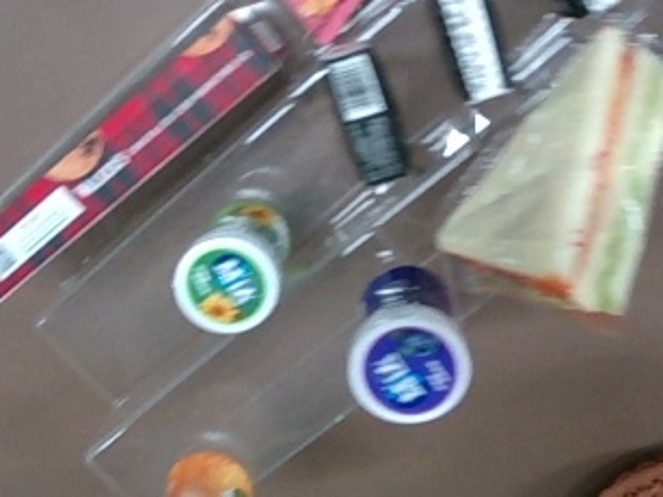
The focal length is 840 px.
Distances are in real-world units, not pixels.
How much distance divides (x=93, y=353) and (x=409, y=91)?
31.5cm

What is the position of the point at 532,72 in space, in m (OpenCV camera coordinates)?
(0.134, -0.118, 0.547)

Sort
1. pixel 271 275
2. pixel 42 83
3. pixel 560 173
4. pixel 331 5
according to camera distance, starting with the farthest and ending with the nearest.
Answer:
1. pixel 42 83
2. pixel 331 5
3. pixel 271 275
4. pixel 560 173

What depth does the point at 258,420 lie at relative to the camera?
664mm

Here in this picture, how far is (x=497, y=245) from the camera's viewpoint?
1.274 ft

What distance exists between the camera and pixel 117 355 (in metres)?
0.654

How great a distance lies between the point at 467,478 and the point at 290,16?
38.4 centimetres

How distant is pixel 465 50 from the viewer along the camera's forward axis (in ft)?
1.416

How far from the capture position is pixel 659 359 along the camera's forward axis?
0.627 meters

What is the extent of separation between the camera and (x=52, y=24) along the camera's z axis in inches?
23.11

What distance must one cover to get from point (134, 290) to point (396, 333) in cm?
30.3

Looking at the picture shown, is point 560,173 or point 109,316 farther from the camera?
point 109,316

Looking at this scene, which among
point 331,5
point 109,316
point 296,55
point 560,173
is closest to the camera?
point 560,173

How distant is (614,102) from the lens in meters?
0.389

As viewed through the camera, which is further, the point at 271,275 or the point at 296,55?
the point at 296,55

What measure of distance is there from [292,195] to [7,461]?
33.4 centimetres

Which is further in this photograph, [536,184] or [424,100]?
[424,100]

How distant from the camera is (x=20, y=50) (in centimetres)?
59.4

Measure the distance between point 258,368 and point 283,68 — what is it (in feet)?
0.761

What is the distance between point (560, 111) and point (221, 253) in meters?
0.189

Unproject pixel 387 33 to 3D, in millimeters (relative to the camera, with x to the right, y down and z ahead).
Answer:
(38, -146, 559)

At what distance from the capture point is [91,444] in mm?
684

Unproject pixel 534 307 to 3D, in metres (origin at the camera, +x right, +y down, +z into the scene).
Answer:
(0.153, 0.044, 0.623)
